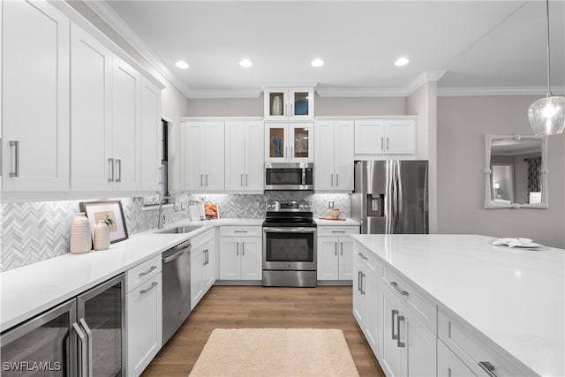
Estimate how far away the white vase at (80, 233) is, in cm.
204.9
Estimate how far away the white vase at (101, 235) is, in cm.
216.4
